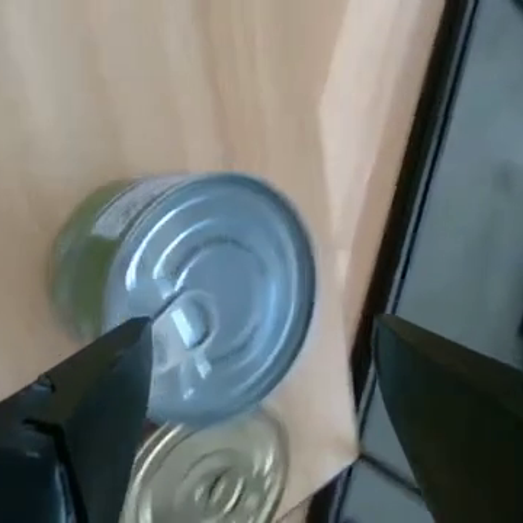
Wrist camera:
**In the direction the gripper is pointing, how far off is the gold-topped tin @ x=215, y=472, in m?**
0.066

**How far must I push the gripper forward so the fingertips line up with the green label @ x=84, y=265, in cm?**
6.6

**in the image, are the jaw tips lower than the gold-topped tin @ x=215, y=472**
no

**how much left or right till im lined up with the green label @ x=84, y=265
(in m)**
left 0.055

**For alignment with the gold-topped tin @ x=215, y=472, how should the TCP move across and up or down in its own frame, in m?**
left 0.006, then down 0.105

